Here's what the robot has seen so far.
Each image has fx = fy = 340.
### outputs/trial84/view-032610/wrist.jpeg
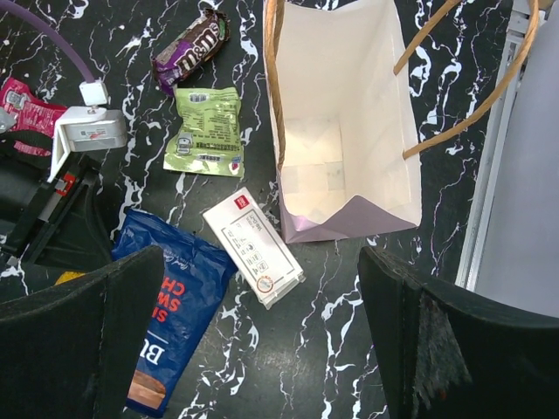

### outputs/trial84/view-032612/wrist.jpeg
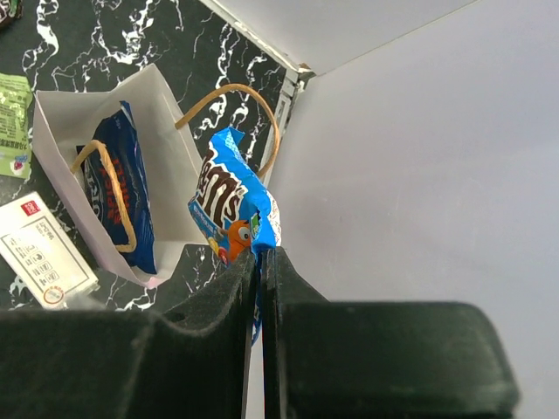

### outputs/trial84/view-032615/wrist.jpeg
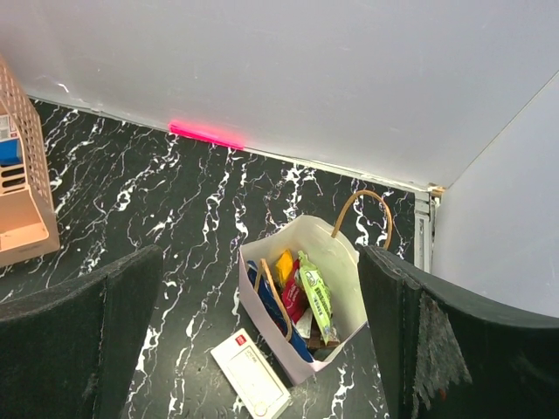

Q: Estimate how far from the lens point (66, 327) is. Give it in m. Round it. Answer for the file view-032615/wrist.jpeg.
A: 0.08
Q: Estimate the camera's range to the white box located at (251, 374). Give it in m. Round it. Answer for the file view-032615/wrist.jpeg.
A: 0.46
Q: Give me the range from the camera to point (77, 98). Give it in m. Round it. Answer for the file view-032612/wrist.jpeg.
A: 0.23
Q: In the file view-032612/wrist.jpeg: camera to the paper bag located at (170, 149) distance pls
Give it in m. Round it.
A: 0.28
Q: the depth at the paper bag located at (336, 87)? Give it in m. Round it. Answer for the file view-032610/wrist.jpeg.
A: 0.33
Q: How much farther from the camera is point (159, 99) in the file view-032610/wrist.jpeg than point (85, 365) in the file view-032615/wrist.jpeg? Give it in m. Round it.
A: 0.33
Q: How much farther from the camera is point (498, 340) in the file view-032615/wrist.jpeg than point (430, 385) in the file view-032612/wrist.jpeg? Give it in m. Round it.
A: 0.03
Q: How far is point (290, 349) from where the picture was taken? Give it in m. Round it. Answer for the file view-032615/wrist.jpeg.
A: 0.33
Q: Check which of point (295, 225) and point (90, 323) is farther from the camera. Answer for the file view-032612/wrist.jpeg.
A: point (295, 225)
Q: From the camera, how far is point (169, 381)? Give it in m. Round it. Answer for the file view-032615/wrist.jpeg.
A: 0.47
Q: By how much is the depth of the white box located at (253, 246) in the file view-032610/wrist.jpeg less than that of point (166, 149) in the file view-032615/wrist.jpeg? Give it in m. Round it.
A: 0.32
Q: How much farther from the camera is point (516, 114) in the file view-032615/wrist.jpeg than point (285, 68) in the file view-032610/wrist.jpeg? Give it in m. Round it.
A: 0.26
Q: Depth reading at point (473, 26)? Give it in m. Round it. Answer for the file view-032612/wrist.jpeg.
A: 0.43
